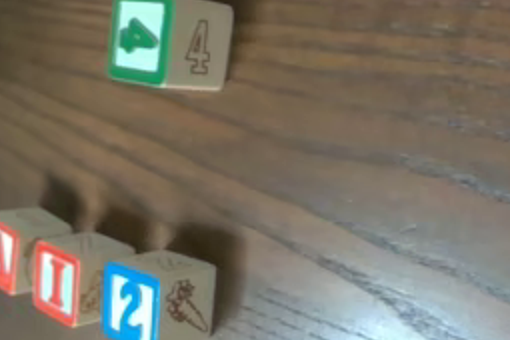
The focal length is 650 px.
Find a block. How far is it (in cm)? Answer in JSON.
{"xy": [173, 29], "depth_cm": 20.7}
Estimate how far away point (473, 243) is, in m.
0.177
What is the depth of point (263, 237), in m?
0.227
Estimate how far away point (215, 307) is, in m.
0.247
